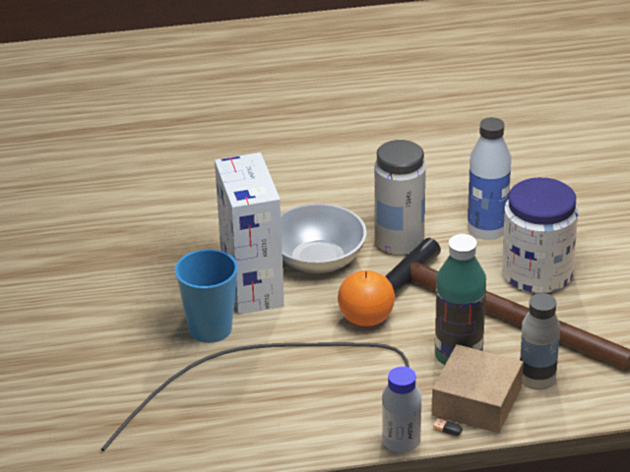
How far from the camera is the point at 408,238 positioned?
2.21 meters

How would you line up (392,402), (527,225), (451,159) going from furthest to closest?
(451,159) > (527,225) > (392,402)

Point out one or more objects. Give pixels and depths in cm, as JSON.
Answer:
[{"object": "USB stick", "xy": [448, 427], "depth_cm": 196.5}, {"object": "box", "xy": [251, 230], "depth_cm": 207.2}]

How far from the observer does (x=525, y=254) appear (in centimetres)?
212.6

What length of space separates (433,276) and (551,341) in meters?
0.22

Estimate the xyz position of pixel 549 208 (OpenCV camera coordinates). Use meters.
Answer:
(0.275, -0.032, 2.099)

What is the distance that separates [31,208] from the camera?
232.3 cm

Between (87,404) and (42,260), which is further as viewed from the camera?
(42,260)

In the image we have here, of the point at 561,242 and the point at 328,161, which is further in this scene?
the point at 328,161

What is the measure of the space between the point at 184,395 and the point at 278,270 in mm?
195

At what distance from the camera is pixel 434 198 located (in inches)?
91.49

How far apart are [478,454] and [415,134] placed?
620 mm

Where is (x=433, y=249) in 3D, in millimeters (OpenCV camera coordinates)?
(146, 16, 2201)

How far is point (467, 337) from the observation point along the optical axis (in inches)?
79.87

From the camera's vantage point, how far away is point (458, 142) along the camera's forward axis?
242.6 centimetres

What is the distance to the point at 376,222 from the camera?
2215mm

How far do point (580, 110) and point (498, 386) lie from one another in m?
0.64

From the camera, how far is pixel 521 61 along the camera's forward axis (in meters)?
2.59
